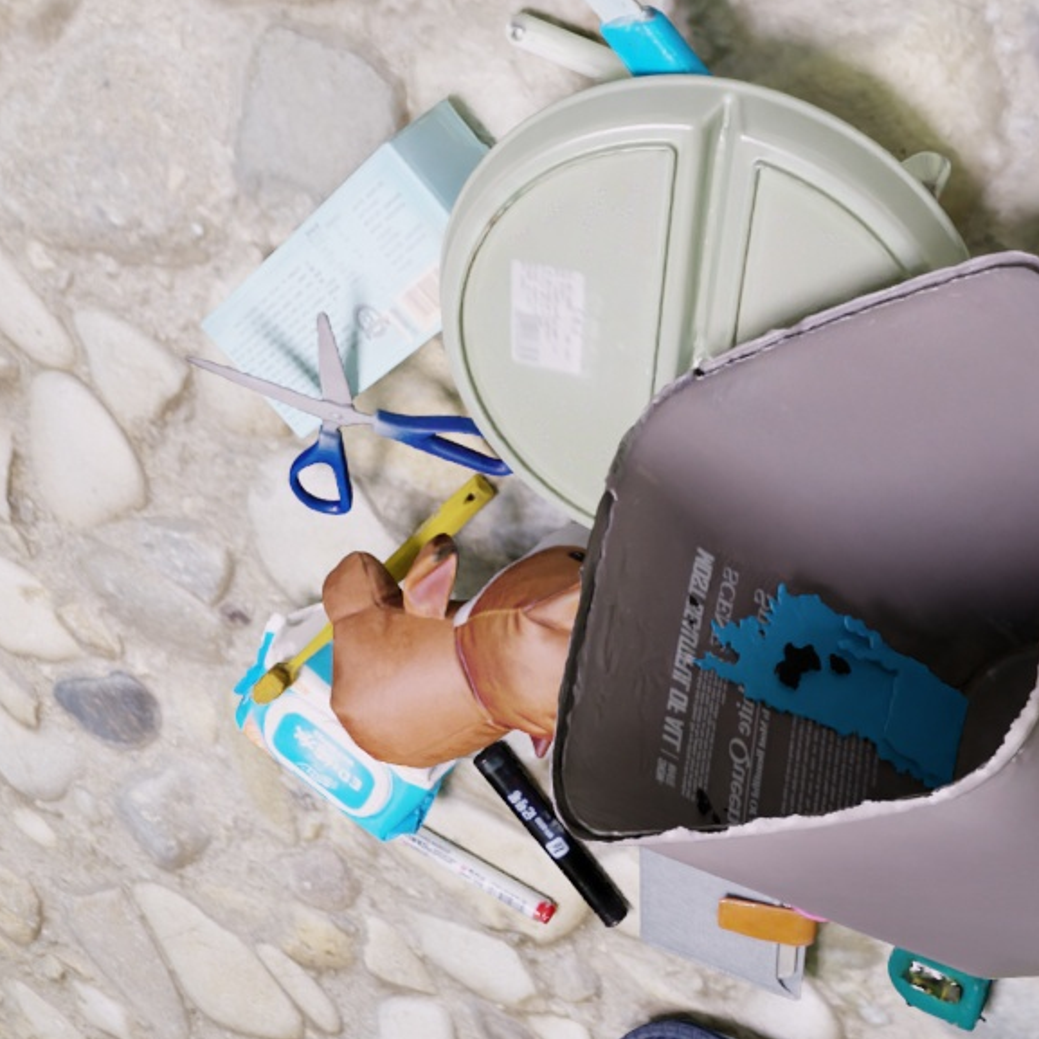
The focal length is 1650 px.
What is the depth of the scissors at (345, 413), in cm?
78.4
